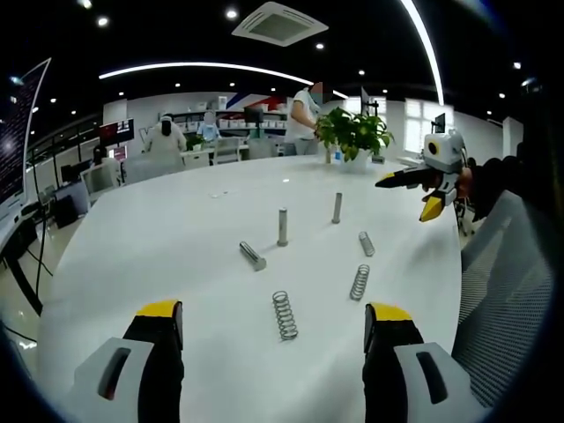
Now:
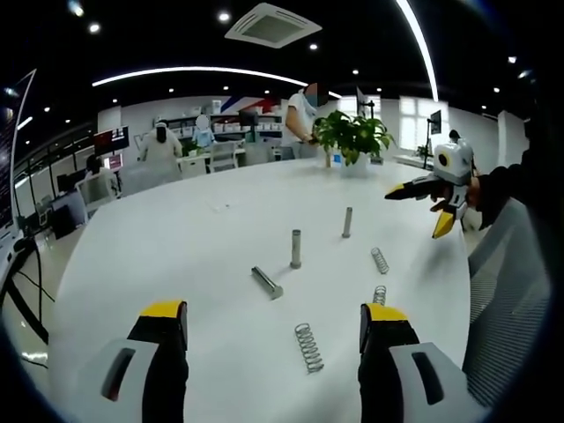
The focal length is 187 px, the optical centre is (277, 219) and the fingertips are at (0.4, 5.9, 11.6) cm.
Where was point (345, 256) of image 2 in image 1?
[333, 239]
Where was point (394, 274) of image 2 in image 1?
[380, 256]
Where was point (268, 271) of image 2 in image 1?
[254, 246]
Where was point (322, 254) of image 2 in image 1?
[311, 237]
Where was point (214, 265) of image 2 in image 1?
[205, 242]
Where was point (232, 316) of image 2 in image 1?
[215, 285]
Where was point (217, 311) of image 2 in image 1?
[202, 280]
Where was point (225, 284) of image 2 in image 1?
[213, 257]
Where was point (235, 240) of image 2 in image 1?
[228, 221]
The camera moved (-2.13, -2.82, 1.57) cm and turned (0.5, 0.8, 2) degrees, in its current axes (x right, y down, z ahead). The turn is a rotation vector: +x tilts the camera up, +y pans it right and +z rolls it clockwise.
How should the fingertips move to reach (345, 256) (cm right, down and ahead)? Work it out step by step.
Match in image 1: (333, 239)
Lens distortion: too large to triangulate
Depth ≈ 28.2 cm
Right of the camera ≈ 10.8 cm
Down from the camera ≈ 5.9 cm
Offset = (right, down, depth) − fingertips = (10.8, 5.9, 28.2) − (0.4, 5.9, 11.6) = (10.4, 0.0, 16.6) cm
Is that point where the fingertips would close? no
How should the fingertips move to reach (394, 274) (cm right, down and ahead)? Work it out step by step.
Match in image 1: (380, 256)
Lens distortion: too large to triangulate
Depth ≈ 22.9 cm
Right of the camera ≈ 17.3 cm
Down from the camera ≈ 8.2 cm
Offset = (right, down, depth) − fingertips = (17.3, 8.2, 22.9) − (0.4, 5.9, 11.6) = (16.9, 2.3, 11.3) cm
Is that point where the fingertips would close? no
